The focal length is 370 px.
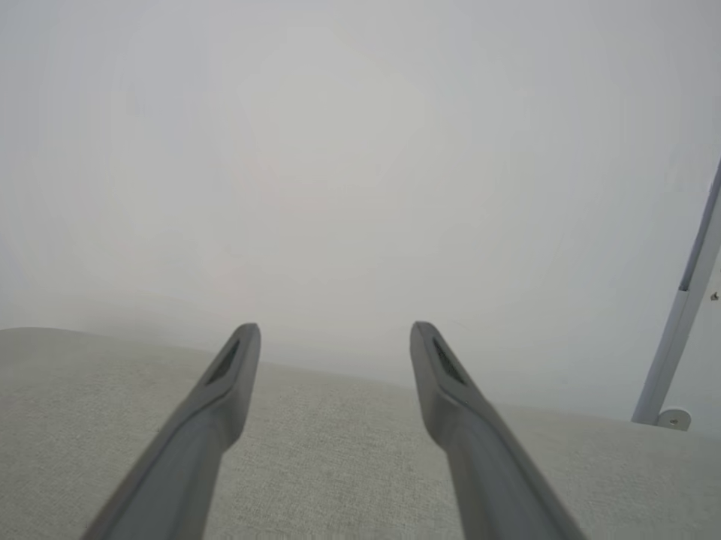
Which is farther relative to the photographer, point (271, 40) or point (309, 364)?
point (309, 364)

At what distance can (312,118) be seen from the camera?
1.700 ft

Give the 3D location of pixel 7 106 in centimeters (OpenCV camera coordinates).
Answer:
(-62.3, -29.4, 60.7)

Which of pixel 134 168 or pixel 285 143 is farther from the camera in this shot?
pixel 134 168

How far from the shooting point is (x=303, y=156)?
53.1 centimetres

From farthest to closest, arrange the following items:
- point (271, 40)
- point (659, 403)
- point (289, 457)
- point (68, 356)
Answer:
1. point (659, 403)
2. point (271, 40)
3. point (68, 356)
4. point (289, 457)

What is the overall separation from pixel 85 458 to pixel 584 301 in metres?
0.580

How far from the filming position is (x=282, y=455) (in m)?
0.288

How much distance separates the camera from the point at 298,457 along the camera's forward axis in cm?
28.7

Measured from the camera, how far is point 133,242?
622 millimetres

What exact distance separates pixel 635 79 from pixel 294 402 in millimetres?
513

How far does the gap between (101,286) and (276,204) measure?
0.399 metres

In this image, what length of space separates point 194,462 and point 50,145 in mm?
785

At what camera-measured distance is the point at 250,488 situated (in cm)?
25.4

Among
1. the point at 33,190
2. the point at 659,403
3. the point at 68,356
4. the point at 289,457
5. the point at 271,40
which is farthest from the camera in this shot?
the point at 33,190

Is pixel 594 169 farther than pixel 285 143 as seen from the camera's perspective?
No

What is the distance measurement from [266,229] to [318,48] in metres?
0.251

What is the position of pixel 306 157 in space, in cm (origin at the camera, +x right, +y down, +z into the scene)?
(-7.6, -15.7, 53.1)

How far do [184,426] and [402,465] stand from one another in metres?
0.262

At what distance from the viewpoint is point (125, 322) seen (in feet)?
2.191

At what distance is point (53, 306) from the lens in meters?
0.697

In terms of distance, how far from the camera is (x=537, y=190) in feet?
1.603

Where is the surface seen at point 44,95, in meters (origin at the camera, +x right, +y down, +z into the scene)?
(-0.529, -0.296, 0.588)
